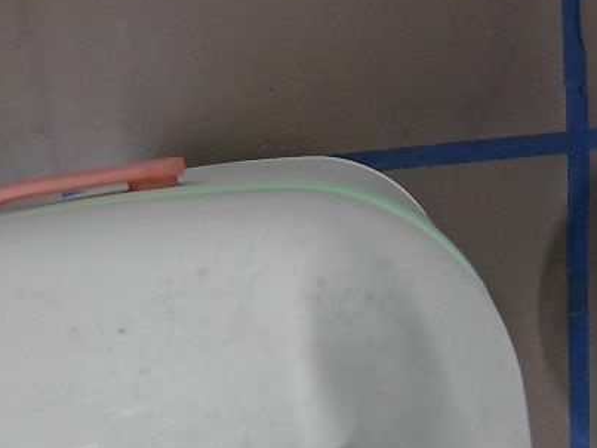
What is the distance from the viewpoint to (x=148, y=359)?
16.7cm

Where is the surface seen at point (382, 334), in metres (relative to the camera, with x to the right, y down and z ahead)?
(0.020, 0.026, 0.162)

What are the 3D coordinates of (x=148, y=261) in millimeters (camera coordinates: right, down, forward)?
(-36, 9, 165)

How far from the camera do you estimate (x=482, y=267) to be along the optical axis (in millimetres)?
325

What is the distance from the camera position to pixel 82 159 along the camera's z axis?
1.087 feet

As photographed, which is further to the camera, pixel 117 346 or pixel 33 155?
pixel 33 155

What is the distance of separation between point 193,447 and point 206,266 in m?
0.046

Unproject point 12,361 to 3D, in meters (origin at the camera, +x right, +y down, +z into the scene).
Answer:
(-0.071, 0.034, 0.171)

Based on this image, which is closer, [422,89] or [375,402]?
[375,402]

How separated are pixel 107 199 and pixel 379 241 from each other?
72 millimetres

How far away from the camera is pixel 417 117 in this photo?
315 millimetres

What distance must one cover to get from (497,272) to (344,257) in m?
0.185

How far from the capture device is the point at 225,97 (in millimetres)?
321

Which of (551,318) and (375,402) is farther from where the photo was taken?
(551,318)

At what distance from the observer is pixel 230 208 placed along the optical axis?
16.6 centimetres

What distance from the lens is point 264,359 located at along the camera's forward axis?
0.536 feet

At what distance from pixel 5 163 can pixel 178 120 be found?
0.088 meters

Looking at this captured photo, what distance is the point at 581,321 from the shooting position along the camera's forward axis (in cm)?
32.6

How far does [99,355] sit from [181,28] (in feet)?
0.626

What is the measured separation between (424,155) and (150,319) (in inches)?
7.35

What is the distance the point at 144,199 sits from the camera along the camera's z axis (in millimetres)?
175
